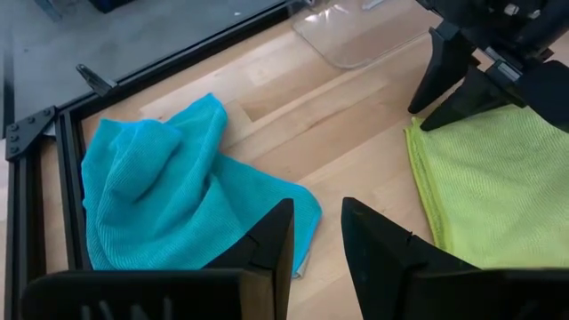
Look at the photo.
Query: Does the spot at pixel (257, 164) sit beyond the 6 inches mark from the camera?
Result: Yes.
Query: How far away does the spot at pixel (169, 33) sit from the point where this was shot? Report lengths in inches. Use a full sentence.
Result: The camera sees the spot at pixel (169, 33) at a depth of 80.4 inches.
Query: Give me the depth of the spot at pixel (73, 45). Report lengths in inches. Use a full sentence.
Result: The depth of the spot at pixel (73, 45) is 85.6 inches.
Query: How far off is the spot at pixel (362, 271) from whoever took this picture? Report lengths in inches. Use a full sentence.
Result: Measured from the camera, the spot at pixel (362, 271) is 3.2 inches away.
Query: Taking depth into account, what's the distance between the spot at pixel (38, 16) and the spot at pixel (169, 33)? Report lengths in inches. Use a full sentence.
Result: The distance from the spot at pixel (38, 16) to the spot at pixel (169, 33) is 57.1 inches.
Query: Is the spot at pixel (38, 16) or is the spot at pixel (484, 225) the farther one from the camera? Use a full sentence.
Result: Comparing the spot at pixel (484, 225) and the spot at pixel (38, 16), the more distant object is the spot at pixel (38, 16).
Query: depth of the spot at pixel (25, 202)
Report lengths in inches. Use a full sentence.
Result: The spot at pixel (25, 202) appears at a camera distance of 11.9 inches.
